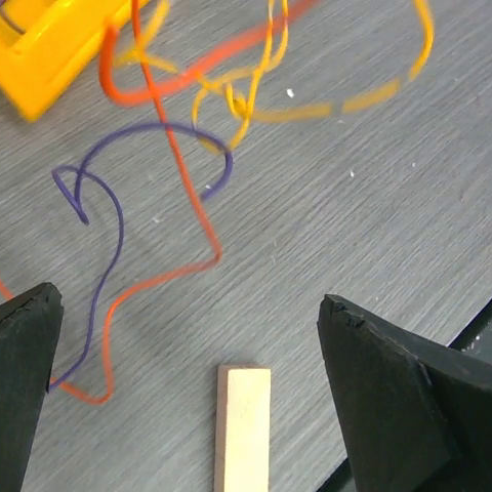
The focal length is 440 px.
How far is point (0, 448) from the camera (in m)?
0.10
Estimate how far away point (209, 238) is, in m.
0.24
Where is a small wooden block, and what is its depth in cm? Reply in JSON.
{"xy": [244, 381], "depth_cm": 22.4}
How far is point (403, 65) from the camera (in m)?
0.29
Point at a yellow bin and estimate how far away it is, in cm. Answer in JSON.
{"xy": [30, 60], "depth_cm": 17.9}
